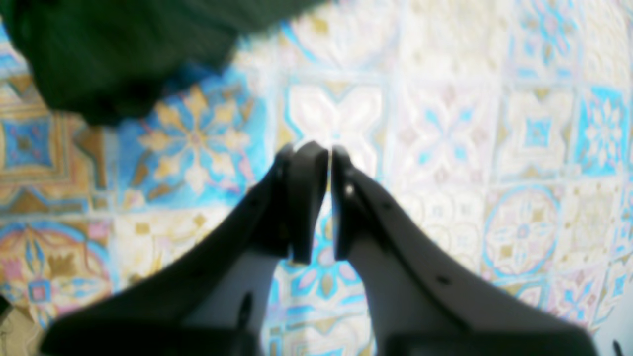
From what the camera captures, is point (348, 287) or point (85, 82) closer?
point (85, 82)

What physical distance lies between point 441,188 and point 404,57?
0.345ft

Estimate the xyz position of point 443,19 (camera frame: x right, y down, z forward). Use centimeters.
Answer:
(9.3, -11.7, 19.8)

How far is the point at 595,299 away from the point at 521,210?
172 mm

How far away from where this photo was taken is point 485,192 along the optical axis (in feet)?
0.762

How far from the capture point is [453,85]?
8.20 inches

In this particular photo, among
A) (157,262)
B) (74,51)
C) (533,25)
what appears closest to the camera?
(74,51)

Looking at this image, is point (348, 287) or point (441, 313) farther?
point (348, 287)

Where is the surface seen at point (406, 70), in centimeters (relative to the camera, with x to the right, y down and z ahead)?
(6.5, -7.8, 19.7)

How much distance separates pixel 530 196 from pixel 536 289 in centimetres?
10.0

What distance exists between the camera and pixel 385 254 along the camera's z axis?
0.071 m

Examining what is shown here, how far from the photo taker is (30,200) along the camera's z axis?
15.4 centimetres

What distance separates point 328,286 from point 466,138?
0.528 feet

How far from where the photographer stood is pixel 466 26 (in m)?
0.204

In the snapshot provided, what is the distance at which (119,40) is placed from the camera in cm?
14.9

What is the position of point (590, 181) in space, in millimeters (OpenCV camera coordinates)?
(270, 3, 264)

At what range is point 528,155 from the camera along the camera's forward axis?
0.782 ft

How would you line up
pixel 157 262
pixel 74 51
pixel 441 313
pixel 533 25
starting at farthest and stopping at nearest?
pixel 533 25, pixel 157 262, pixel 74 51, pixel 441 313

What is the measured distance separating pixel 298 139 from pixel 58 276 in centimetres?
17.1

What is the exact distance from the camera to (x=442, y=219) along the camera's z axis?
0.736 ft

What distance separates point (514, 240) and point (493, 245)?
24mm

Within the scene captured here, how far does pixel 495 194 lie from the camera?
0.773 ft

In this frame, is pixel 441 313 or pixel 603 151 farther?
pixel 603 151
